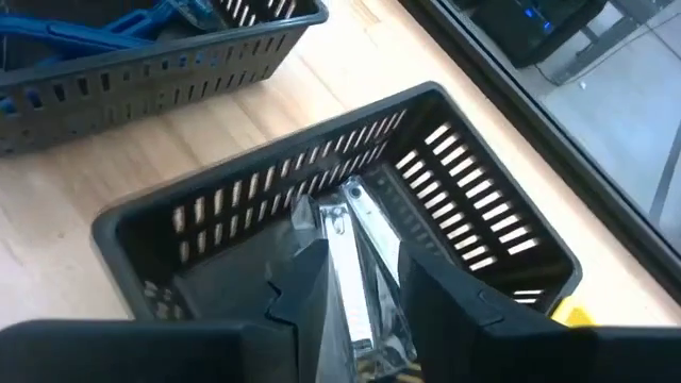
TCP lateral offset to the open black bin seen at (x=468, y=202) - 5.7 cm right
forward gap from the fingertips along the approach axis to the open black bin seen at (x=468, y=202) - 7.1 cm
